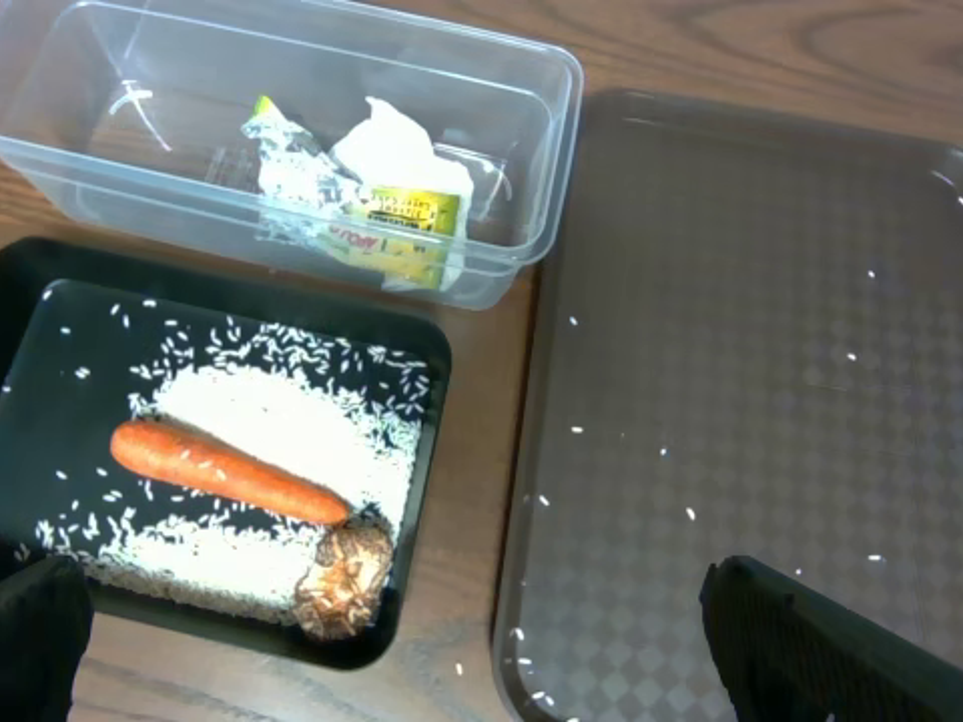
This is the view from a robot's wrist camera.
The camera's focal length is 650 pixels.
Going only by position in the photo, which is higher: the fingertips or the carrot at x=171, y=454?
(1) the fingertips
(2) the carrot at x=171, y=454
2

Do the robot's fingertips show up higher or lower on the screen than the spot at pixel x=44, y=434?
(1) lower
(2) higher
1

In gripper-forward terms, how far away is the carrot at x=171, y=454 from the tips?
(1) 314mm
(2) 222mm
2

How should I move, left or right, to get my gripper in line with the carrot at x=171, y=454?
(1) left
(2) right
1

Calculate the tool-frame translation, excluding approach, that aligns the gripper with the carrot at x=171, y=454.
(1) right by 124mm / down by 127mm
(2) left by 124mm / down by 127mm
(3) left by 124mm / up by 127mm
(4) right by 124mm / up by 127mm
2

